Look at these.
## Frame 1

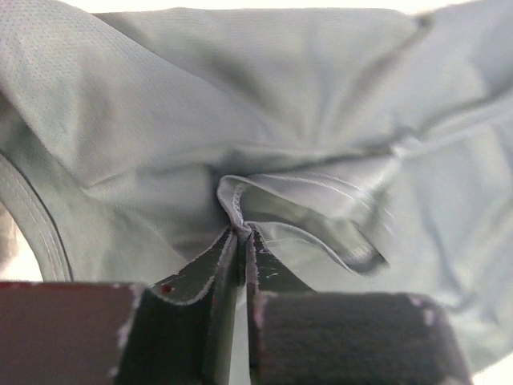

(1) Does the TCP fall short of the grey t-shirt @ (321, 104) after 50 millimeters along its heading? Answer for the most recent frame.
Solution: yes
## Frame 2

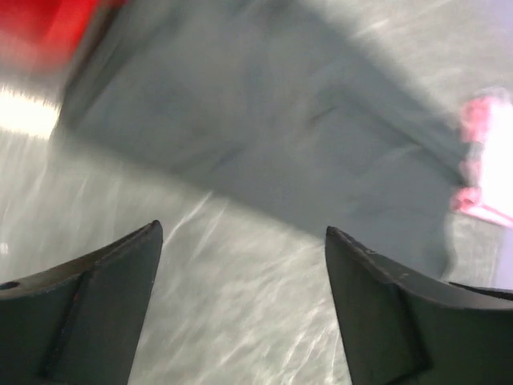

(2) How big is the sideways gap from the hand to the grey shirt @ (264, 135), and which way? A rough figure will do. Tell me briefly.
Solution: 13 millimeters to the right.
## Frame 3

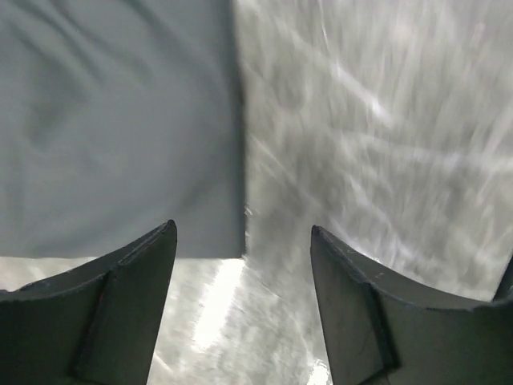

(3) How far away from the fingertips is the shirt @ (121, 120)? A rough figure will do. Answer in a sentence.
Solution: That's about 174 millimeters.
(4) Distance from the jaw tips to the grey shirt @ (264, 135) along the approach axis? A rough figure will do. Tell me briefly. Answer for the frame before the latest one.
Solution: Approx. 159 millimeters.
